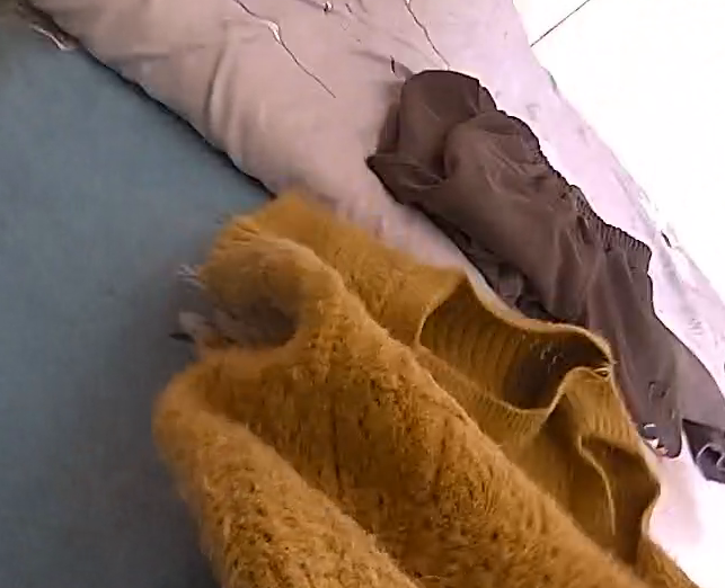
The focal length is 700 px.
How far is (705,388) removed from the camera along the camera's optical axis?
0.720 m

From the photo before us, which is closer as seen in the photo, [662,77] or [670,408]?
[670,408]

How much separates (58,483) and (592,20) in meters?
1.646

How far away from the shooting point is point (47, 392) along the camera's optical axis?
0.272 metres

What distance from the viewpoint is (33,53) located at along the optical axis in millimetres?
410

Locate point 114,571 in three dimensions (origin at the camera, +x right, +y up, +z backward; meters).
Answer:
(-0.098, -0.106, -0.242)

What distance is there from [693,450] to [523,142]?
0.356m

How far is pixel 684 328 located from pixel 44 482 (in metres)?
0.980

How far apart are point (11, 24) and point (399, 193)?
30.6 cm

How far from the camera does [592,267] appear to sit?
0.610 m

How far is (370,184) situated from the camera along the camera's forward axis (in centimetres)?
51.2

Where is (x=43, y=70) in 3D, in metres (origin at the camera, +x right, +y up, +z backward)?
(-0.200, 0.160, -0.406)

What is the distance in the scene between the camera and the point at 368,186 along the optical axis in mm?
510

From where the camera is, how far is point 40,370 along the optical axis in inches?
10.89

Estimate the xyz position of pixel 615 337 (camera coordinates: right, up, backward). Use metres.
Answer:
(0.231, -0.030, -0.606)

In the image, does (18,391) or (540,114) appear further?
(540,114)

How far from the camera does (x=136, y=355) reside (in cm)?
31.9

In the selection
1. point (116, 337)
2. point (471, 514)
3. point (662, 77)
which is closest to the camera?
point (471, 514)

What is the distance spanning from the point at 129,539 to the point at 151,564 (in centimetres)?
1.4

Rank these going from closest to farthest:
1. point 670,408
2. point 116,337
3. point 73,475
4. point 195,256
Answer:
1. point 73,475
2. point 116,337
3. point 195,256
4. point 670,408

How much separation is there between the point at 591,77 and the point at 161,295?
151.9 centimetres

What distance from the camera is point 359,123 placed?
0.537 m
